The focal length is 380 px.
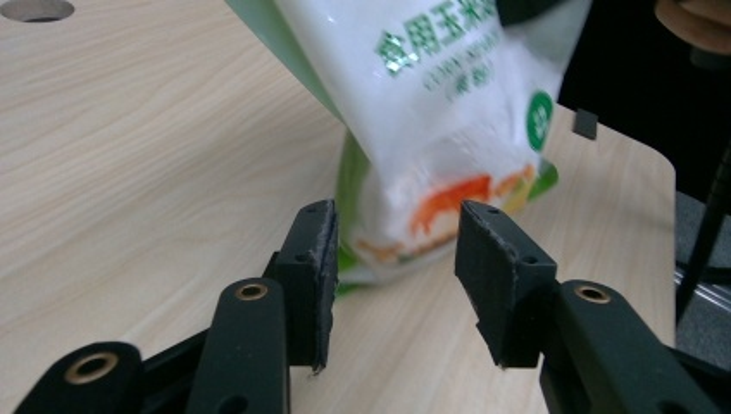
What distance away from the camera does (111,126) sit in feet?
0.78

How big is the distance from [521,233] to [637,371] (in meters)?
0.04

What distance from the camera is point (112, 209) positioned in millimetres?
198

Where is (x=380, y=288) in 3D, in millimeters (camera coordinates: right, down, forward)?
(8, 43, 197)

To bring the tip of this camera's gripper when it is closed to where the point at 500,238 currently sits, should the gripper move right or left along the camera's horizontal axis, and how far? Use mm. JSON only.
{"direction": "right", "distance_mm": 20}

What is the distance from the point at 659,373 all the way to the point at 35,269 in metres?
0.23

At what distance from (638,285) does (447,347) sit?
141mm

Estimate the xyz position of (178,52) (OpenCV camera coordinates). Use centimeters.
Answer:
(-15.2, -12.6, 30.2)

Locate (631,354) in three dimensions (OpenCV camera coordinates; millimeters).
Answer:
(39, 22, 55)

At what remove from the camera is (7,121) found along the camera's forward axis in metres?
0.22

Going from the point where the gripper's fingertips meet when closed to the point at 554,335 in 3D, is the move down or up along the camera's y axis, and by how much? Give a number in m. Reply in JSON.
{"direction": "down", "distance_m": 0.018}

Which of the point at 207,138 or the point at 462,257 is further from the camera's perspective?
the point at 207,138

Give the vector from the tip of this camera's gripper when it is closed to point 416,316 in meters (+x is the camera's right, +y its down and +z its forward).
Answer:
(0.016, 0.048, 0.077)

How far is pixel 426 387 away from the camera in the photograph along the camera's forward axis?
6.67 inches

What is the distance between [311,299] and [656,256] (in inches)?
10.83

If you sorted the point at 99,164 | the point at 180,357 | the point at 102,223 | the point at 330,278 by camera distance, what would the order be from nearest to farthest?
the point at 180,357, the point at 330,278, the point at 102,223, the point at 99,164

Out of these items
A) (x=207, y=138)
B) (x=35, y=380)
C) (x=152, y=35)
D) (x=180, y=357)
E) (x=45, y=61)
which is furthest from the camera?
(x=152, y=35)

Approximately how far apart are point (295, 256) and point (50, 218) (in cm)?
18.4

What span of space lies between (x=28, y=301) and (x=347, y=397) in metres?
0.14

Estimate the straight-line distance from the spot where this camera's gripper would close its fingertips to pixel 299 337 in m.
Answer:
0.05

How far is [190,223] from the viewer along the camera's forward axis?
0.20 m

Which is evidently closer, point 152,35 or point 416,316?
point 416,316

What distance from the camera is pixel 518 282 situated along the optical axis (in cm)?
7.3

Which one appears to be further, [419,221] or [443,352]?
[443,352]

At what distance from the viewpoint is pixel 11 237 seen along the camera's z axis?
0.585 feet

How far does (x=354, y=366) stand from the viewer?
169 millimetres

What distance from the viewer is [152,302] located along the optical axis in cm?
17.1
